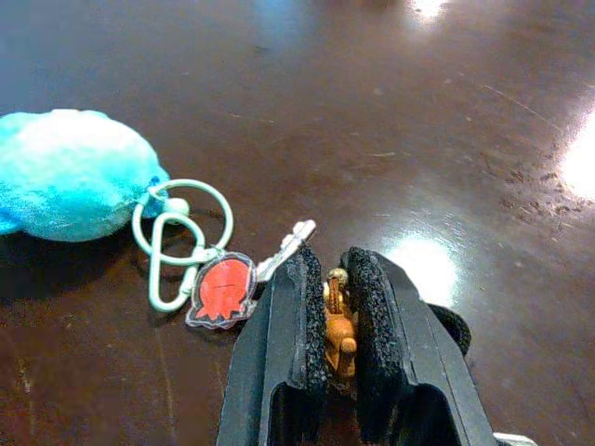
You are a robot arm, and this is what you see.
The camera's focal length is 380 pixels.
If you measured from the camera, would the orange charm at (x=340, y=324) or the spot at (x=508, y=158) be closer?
orange charm at (x=340, y=324)
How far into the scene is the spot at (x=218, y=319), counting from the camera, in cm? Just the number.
13.4
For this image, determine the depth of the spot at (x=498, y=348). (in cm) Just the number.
12.5
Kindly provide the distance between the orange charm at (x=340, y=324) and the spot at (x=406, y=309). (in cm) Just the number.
1.7
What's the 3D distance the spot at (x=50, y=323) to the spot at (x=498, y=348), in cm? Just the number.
15.9
